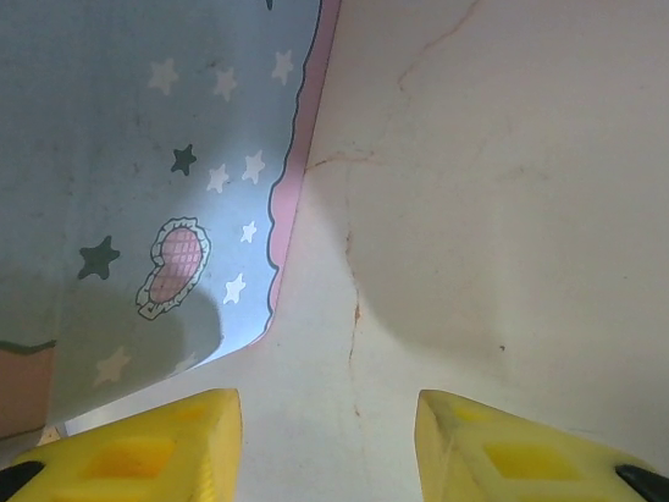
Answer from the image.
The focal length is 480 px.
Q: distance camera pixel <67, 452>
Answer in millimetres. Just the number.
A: 66
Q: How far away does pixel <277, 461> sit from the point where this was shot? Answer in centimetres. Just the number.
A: 12.3
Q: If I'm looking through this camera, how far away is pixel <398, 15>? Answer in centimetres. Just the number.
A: 9.7
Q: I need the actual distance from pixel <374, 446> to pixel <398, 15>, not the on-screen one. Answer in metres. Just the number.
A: 0.094
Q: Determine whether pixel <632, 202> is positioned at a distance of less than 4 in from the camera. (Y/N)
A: Y
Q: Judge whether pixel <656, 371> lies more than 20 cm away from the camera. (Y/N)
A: N
